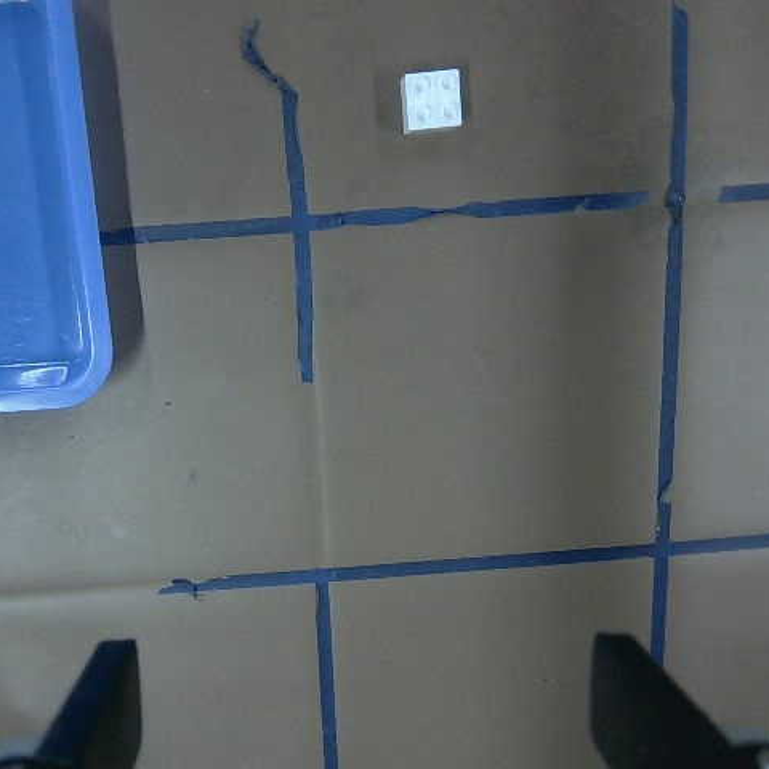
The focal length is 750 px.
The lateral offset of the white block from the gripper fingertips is 6.1 centimeters right.
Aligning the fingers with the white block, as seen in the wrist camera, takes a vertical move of 19.0 centimeters up.
